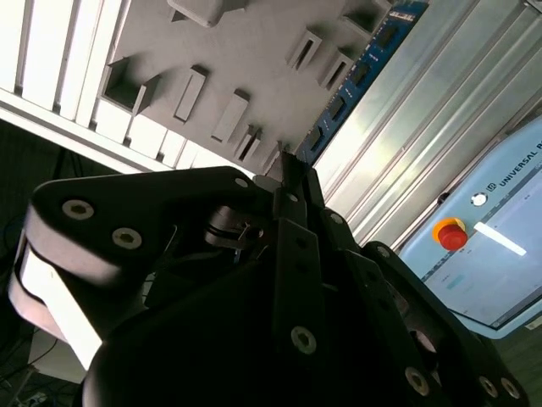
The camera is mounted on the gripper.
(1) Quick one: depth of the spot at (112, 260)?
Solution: 6.9 cm.
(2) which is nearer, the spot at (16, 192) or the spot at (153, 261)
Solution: The spot at (153, 261).
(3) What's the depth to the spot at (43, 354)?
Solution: 169.7 cm.
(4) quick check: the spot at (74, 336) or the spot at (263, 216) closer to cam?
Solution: The spot at (74, 336).
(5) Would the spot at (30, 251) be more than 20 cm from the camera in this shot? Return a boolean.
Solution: False
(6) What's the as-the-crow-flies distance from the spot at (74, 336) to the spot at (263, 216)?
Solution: 6.5 cm.
